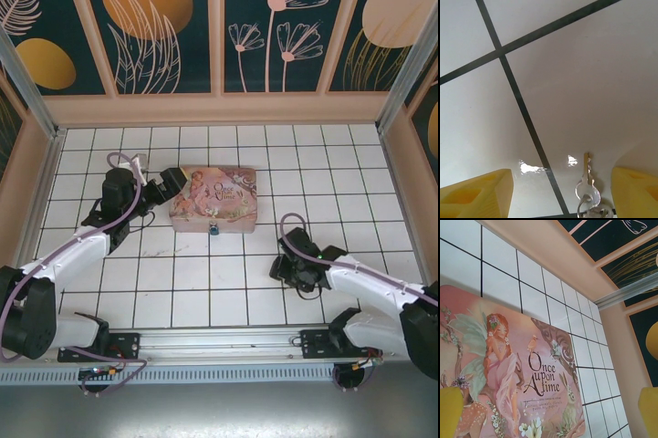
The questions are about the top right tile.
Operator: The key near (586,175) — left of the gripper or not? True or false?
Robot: False
